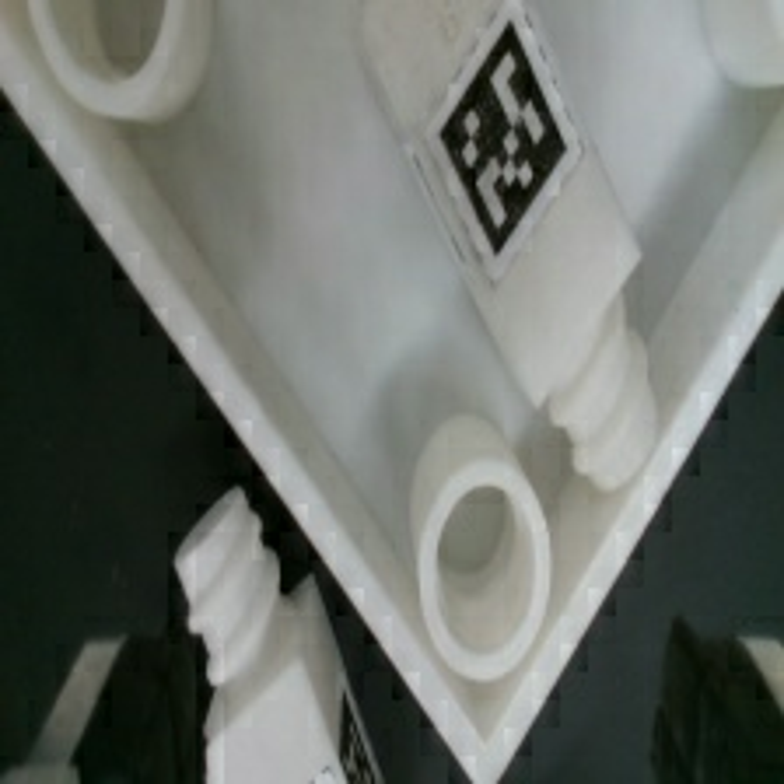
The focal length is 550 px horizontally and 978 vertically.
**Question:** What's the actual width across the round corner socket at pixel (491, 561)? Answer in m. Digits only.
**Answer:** 0.033

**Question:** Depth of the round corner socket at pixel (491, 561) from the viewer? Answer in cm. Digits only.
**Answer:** 16.0

